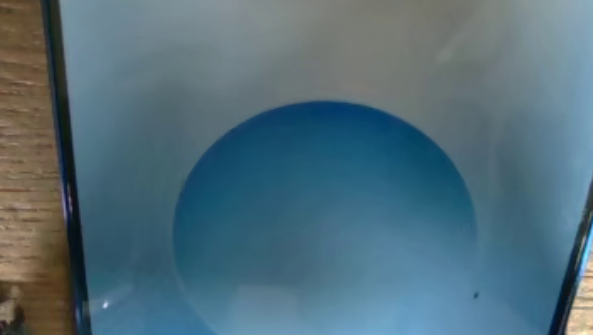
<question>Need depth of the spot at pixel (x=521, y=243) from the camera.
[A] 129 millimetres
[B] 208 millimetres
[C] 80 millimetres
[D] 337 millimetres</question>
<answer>[C]</answer>
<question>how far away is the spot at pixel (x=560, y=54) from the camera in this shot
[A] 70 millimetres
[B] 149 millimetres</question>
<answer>[A]</answer>
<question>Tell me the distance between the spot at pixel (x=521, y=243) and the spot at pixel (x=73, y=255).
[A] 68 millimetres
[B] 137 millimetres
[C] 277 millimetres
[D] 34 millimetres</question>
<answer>[A]</answer>
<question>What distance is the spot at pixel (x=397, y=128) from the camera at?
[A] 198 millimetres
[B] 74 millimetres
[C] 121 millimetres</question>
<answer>[B]</answer>
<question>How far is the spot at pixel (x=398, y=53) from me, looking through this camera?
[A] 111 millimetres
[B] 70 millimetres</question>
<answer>[B]</answer>
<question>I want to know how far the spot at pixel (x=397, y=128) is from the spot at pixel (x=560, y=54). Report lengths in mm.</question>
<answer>23 millimetres</answer>
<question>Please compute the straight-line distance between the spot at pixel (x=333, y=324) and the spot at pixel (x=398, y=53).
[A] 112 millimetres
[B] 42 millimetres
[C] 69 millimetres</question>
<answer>[B]</answer>
